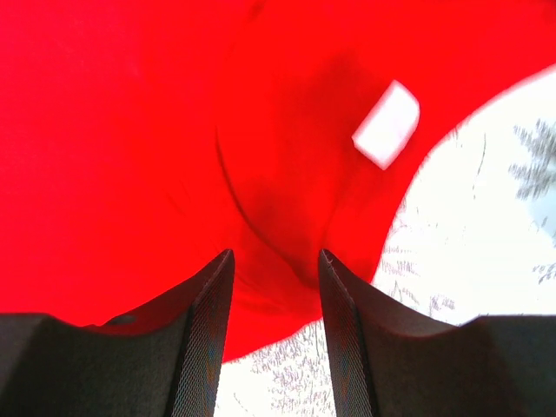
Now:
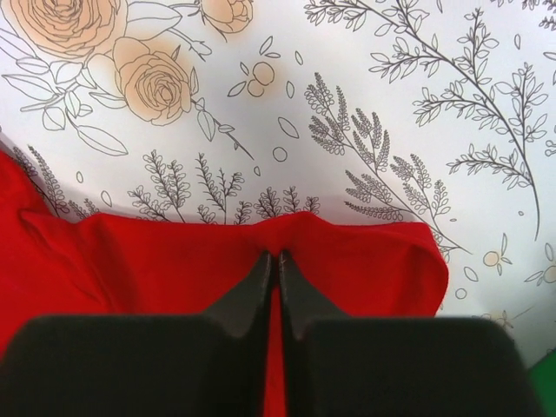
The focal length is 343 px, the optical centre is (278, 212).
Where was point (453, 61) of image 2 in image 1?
out of view
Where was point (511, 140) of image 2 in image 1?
out of view
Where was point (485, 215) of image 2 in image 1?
out of view
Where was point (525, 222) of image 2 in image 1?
out of view
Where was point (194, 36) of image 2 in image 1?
out of view
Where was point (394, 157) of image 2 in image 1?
out of view
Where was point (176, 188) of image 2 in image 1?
out of view
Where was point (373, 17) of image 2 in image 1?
out of view
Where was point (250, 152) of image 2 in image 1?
out of view
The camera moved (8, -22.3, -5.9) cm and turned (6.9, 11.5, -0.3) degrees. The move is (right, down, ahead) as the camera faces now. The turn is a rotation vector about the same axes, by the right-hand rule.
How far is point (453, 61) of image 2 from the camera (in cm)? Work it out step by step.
Match in image 1: out of view, so can't triangulate
Depth ≈ 13.8 cm
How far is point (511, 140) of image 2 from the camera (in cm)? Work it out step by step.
Match in image 1: out of view, so can't triangulate
Depth ≈ 15.1 cm
